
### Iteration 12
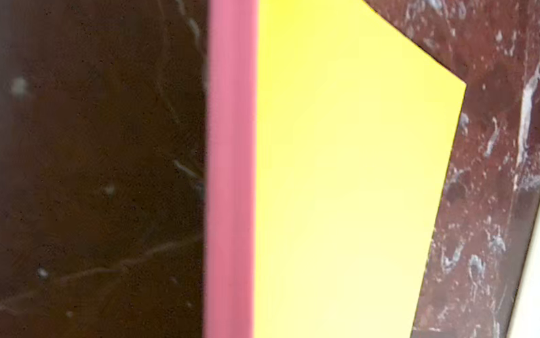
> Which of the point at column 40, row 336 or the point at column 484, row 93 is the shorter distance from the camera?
The point at column 40, row 336

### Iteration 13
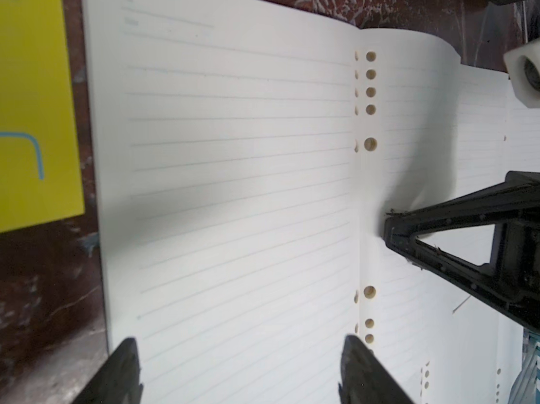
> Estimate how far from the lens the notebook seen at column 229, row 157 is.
~134 millimeters

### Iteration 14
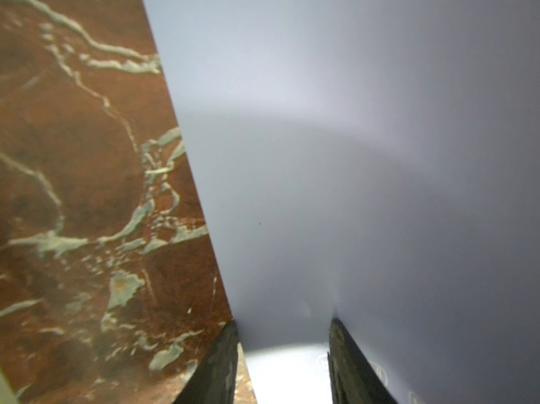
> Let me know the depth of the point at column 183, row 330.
~93 millimeters
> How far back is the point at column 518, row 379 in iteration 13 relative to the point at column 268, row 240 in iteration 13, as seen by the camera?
~427 millimeters
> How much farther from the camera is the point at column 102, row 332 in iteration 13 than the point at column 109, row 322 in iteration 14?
23 millimeters

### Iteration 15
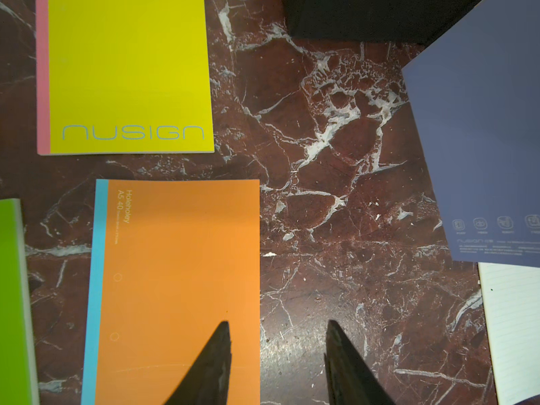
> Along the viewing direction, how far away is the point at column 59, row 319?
~199 millimeters

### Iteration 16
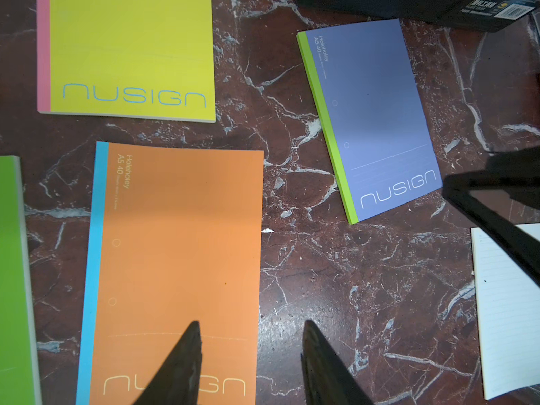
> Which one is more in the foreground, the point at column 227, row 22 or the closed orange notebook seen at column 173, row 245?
The closed orange notebook seen at column 173, row 245
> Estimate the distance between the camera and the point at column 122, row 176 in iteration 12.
~96 millimeters
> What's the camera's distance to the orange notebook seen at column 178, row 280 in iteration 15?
~211 millimeters
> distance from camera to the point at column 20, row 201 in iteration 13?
~82 millimeters
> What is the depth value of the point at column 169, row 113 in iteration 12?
~103 millimeters
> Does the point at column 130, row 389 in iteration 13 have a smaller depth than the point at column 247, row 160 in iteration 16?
Yep
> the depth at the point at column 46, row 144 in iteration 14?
~74 millimeters
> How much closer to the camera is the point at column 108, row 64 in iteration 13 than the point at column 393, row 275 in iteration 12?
72 millimeters
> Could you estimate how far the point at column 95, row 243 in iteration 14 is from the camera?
~81 millimeters
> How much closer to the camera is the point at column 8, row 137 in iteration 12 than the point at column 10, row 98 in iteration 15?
123 millimeters
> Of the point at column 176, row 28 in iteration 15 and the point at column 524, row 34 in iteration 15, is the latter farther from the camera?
Nope
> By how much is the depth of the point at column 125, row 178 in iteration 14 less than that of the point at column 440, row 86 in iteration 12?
97 millimeters
